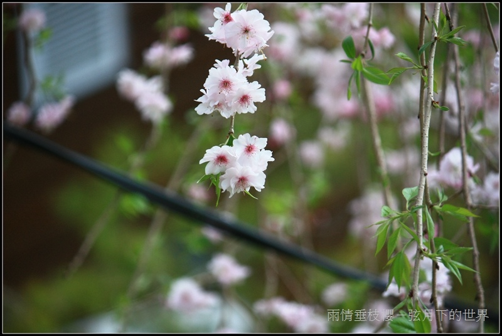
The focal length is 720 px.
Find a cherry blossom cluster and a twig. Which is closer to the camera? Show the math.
Cherry blossom cluster: pixel (236, 101), depth ≈ 47.8 cm
Twig: pixel (465, 185), depth ≈ 56.3 cm
Compare the depths: 47.8 < 56.3
Closer: cherry blossom cluster
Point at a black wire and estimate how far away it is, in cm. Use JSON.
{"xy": [206, 214], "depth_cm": 66.4}
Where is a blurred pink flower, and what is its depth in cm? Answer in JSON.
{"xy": [189, 296], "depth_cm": 80.5}
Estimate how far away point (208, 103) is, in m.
0.478
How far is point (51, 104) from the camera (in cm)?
81.3
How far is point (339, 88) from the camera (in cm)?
99.9
